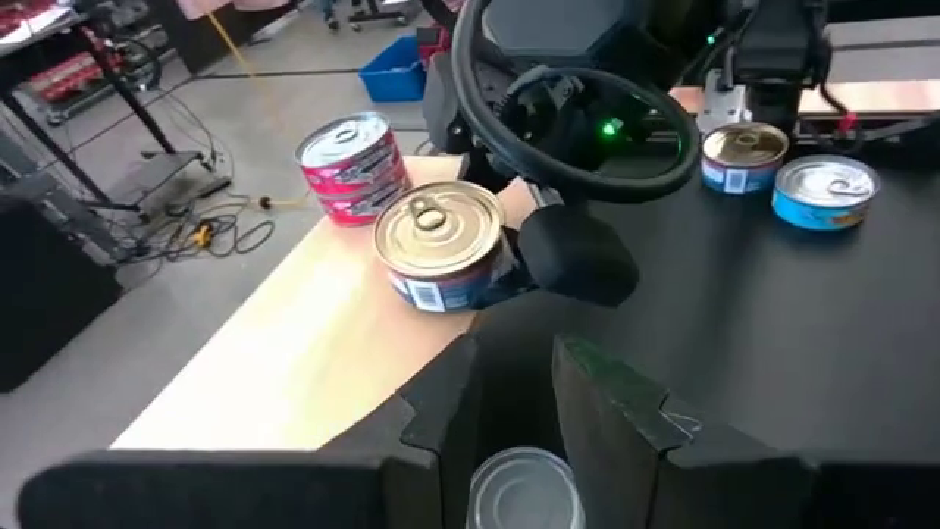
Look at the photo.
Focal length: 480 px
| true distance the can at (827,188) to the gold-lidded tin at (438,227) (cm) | 41.7 |
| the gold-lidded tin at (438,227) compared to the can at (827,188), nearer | gold-lidded tin |
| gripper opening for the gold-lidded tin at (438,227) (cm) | 8.2 |
